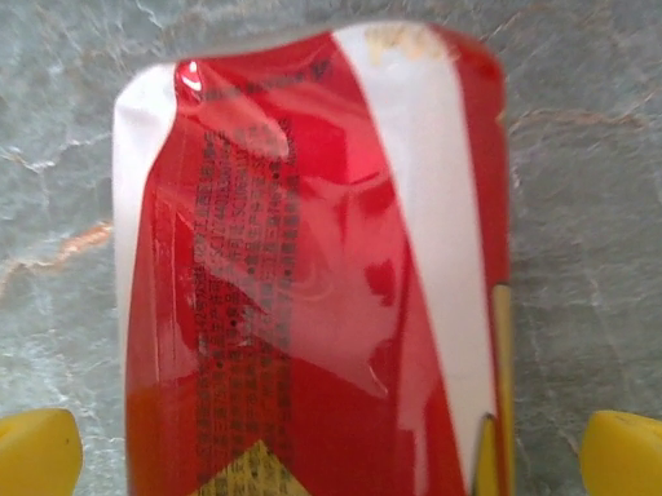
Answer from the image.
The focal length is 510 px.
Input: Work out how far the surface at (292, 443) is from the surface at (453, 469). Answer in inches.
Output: 0.8
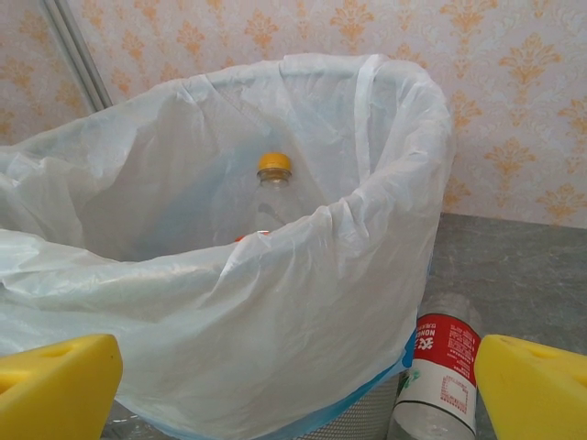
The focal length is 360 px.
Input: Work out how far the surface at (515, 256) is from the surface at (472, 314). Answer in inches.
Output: 6.8
